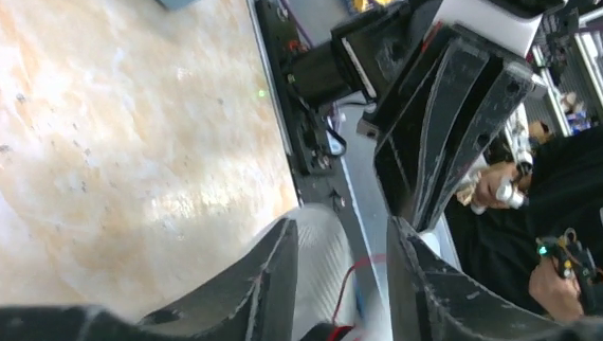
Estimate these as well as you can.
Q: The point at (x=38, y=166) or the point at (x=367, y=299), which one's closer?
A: the point at (x=38, y=166)
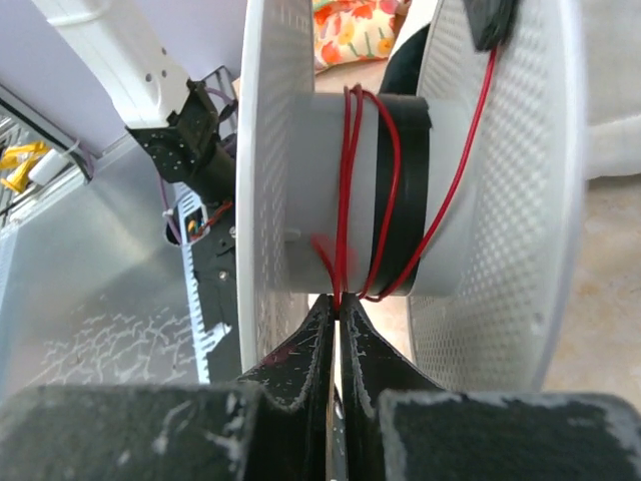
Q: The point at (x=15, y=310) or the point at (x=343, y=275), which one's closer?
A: the point at (x=343, y=275)
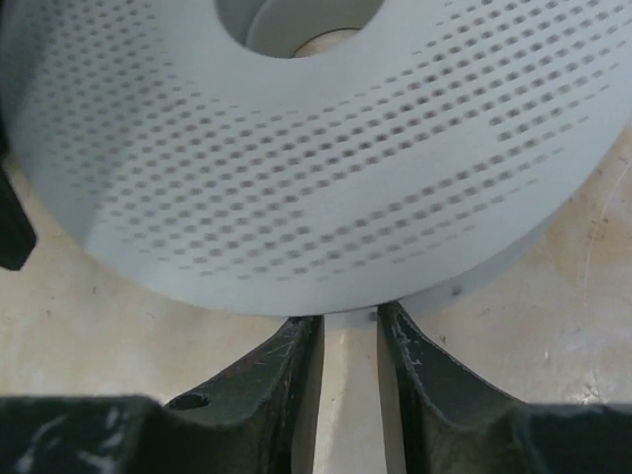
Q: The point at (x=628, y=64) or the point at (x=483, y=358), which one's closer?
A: the point at (x=628, y=64)
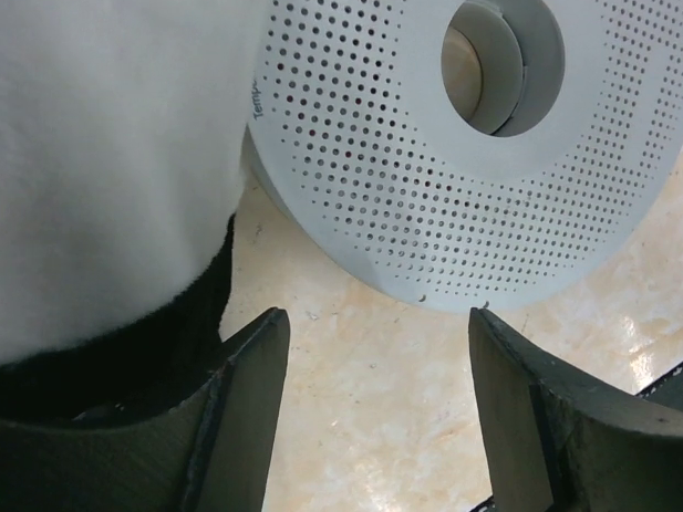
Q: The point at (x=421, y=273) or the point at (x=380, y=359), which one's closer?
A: the point at (x=421, y=273)
